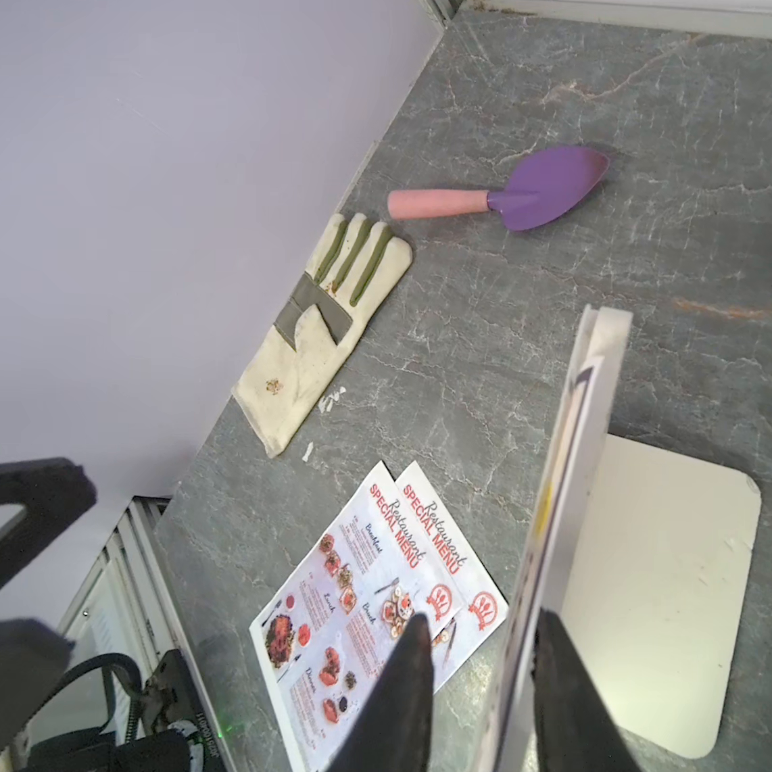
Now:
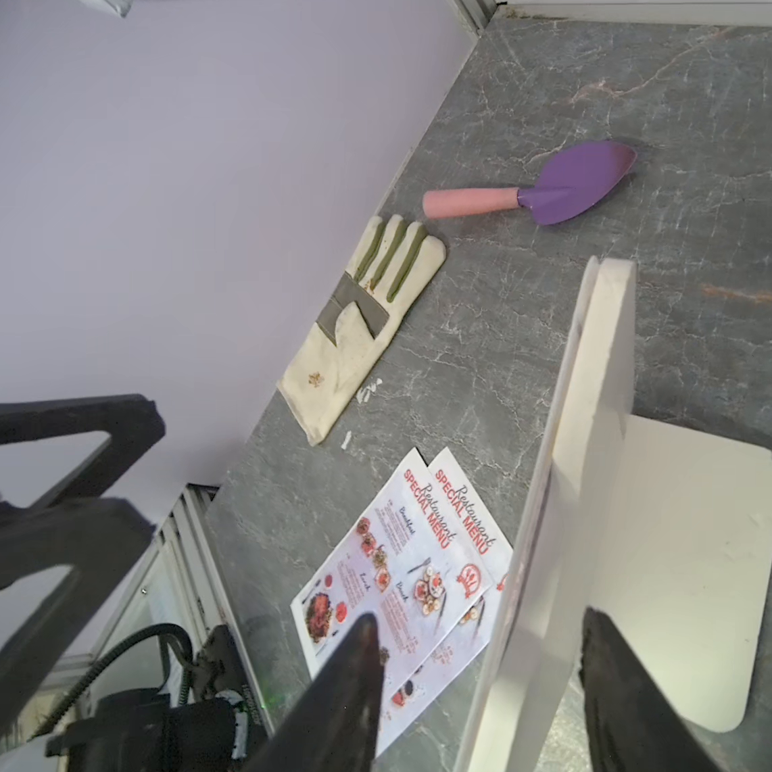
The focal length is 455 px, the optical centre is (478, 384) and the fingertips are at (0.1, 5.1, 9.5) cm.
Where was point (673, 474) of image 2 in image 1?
[647, 497]
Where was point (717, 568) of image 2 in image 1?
[691, 592]
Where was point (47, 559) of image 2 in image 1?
out of view
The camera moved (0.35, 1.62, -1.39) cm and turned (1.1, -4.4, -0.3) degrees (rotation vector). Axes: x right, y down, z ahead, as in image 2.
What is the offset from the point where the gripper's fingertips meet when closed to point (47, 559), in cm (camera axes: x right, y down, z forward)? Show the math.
Match in image 1: out of view, so can't triangulate
Depth: about 10.6 cm
Right of the camera: about -10.1 cm
Down from the camera: about 3.8 cm
From the fingertips = (right, down, depth) - fingertips = (-10.1, 3.8, 10.6) - (0.1, 5.1, 9.5) = (-10.2, -1.3, 1.1) cm
Between the fingers? no
